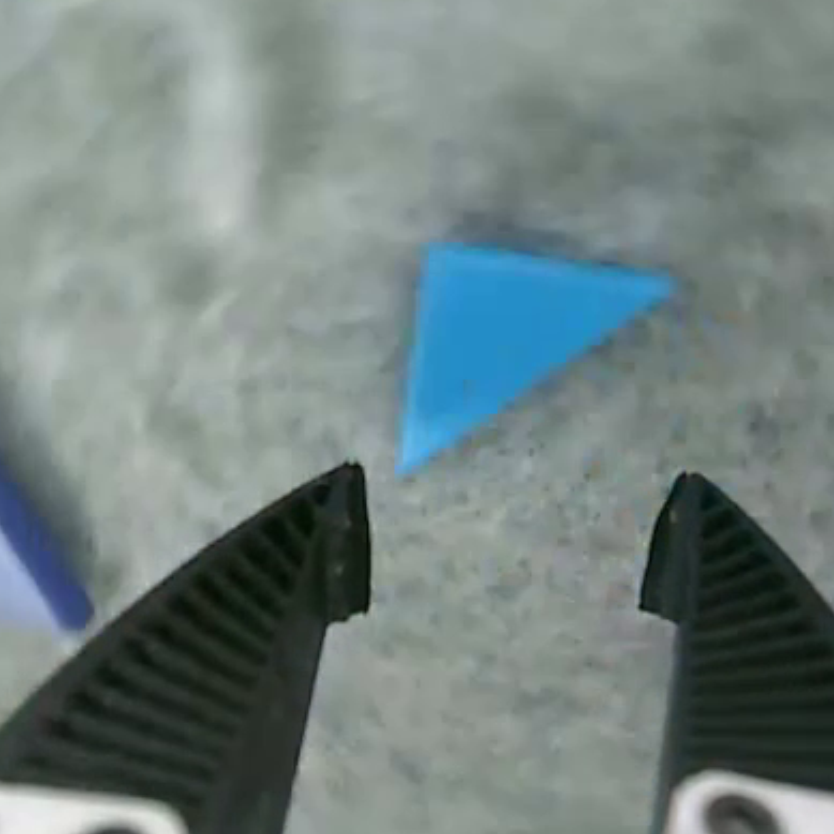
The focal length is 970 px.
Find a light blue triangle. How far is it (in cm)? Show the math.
Pixel: (507, 337)
Endpoints: (445, 242), (540, 383)
Span in pixels = √((540 - 445)² + (383 - 242)²) = 170 px
Actual span ≈ 2.6 cm
Distance = focal length × actual span / span in pixels = 970 × 2.6 / 170 = 14.8 cm
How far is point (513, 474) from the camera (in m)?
0.160
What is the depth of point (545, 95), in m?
0.146
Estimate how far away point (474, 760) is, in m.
0.172
